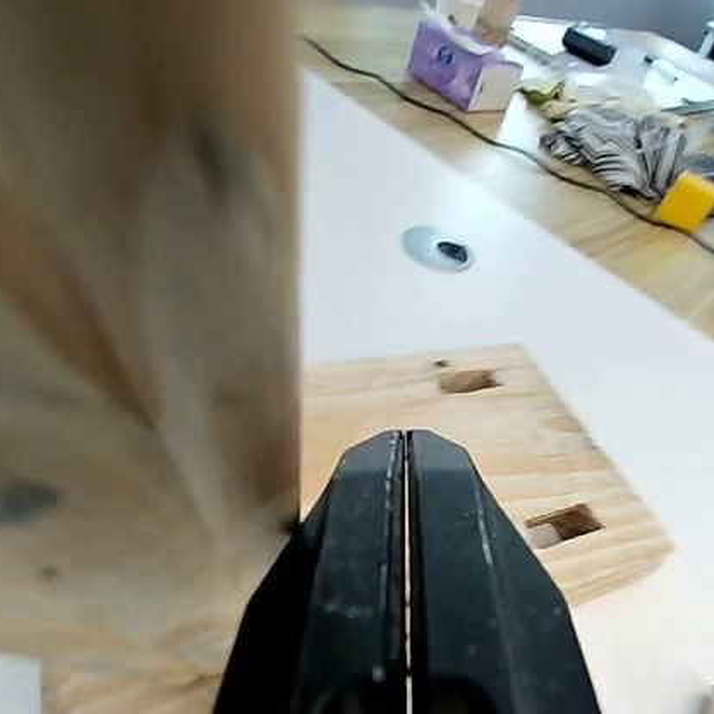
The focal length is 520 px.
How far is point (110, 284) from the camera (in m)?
0.054
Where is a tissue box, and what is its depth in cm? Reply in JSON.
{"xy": [464, 69], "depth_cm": 66.0}
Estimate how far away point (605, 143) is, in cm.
65.8
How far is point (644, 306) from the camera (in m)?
0.440
